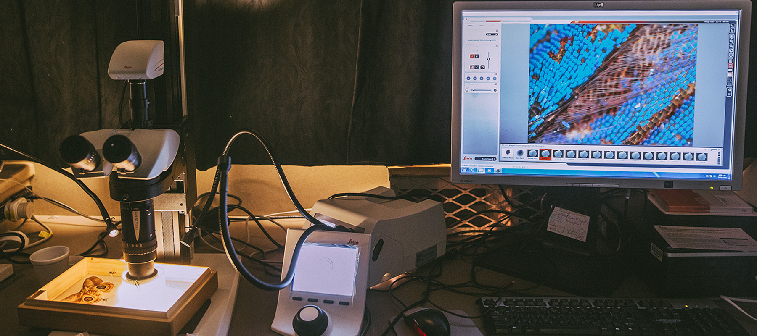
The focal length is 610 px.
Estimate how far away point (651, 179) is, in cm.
103.5
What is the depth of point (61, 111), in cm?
126.3
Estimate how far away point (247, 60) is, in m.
1.258
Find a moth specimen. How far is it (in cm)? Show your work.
Position in the image: (90, 291)
Edge pixels: (62, 301), (111, 283)
Apparent size = √((111 - 62)² + (301 - 283)²) = 52 px
Physical size ≈ 8.0 cm
Depth = focal length · physical size / apparent size = 610 · 8.0 / 52 = 93.8 cm
